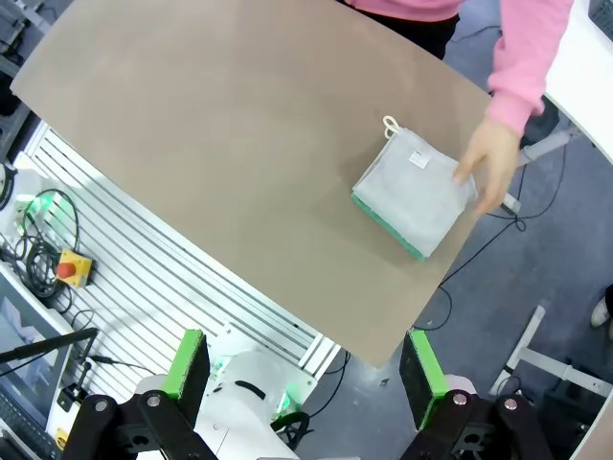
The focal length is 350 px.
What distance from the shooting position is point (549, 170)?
59.58 inches

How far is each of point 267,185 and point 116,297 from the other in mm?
480

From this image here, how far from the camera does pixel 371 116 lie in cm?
62.9

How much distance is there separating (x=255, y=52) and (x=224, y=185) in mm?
289

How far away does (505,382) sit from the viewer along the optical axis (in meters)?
1.439

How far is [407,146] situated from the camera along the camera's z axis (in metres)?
0.587

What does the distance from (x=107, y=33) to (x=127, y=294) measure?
2.149 feet

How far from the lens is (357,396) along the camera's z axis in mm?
1469

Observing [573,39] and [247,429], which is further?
[573,39]

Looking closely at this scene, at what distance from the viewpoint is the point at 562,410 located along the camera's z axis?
1.344m

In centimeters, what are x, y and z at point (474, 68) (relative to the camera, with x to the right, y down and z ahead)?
(88.4, -90.2, 155.0)

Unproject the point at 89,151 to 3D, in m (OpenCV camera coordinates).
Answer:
(-0.472, -0.186, 0.629)

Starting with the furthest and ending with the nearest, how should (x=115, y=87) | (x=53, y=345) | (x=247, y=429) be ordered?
(x=115, y=87)
(x=53, y=345)
(x=247, y=429)

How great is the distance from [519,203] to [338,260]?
1347 millimetres

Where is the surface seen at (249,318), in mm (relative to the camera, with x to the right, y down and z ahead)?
(-130, 177, 744)

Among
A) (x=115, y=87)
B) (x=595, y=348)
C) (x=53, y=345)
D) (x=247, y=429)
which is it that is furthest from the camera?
(x=595, y=348)

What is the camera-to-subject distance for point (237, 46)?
0.641 m

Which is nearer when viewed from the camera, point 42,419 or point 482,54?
point 42,419

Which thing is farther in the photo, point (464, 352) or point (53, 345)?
point (464, 352)

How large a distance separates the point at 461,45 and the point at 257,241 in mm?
1685

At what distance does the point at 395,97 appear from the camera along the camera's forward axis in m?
0.631

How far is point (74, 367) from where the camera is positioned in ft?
2.365

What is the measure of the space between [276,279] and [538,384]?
1674 millimetres
